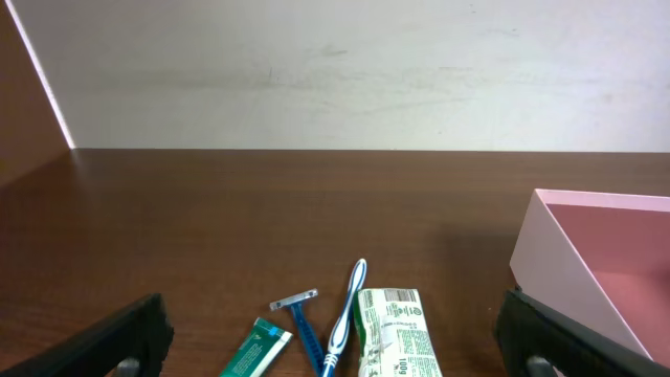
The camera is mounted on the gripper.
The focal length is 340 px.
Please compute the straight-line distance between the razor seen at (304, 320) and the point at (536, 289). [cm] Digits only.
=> 20.3
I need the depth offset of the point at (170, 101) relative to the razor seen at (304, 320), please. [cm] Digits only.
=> 31.4
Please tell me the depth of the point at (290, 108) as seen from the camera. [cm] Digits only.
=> 60.3
